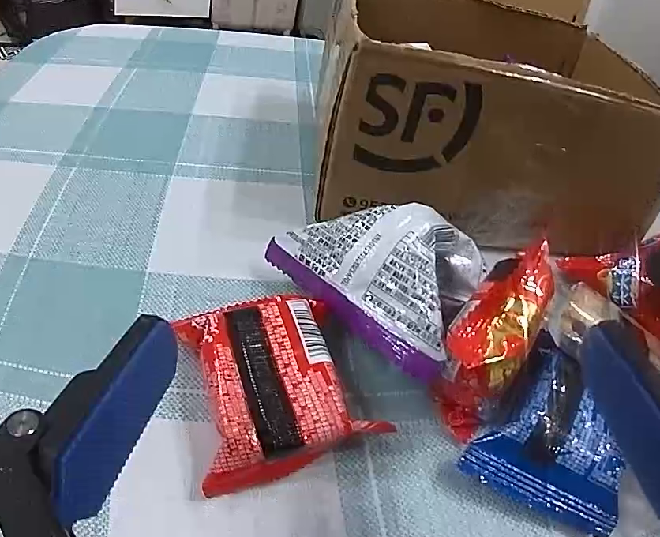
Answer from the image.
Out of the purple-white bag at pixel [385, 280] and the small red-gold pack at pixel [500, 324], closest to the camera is the small red-gold pack.
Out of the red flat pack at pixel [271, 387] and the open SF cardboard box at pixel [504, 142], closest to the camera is the red flat pack.
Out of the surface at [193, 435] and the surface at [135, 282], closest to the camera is the surface at [193, 435].
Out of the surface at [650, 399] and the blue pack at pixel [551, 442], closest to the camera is the surface at [650, 399].
